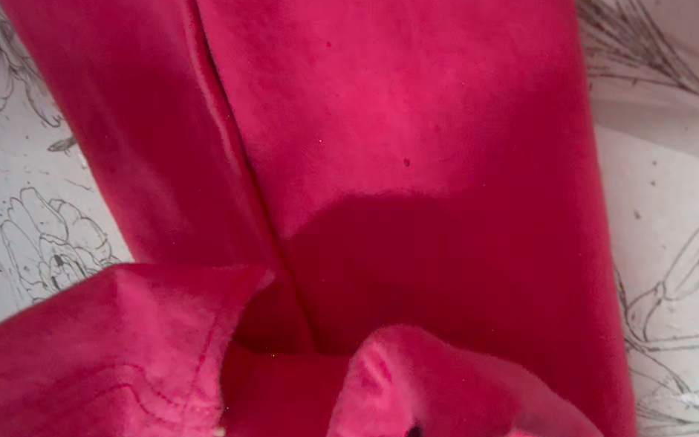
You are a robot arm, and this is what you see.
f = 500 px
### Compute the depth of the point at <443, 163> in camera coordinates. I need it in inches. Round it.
5 inches from the camera.

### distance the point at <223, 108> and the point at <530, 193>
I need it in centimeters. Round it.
They're about 10 centimeters apart.

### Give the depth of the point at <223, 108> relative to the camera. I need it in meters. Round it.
The point at <223, 108> sits about 0.16 meters away.

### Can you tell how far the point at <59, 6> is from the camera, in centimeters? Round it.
It's roughly 18 centimeters from the lens.

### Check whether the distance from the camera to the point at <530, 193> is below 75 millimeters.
No

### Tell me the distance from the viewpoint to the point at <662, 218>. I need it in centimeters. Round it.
12 centimeters from the camera.

